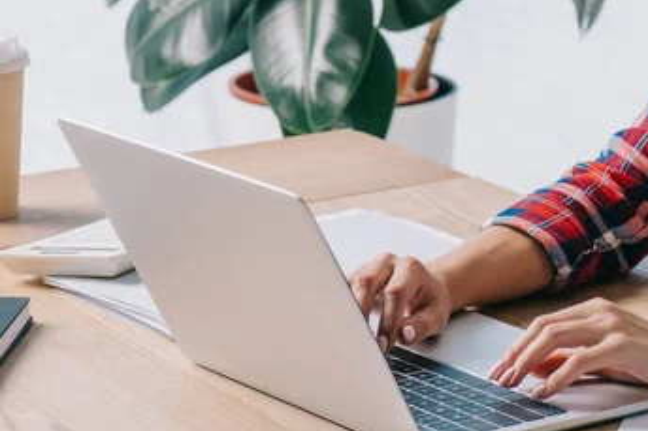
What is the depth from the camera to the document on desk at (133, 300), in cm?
232.8
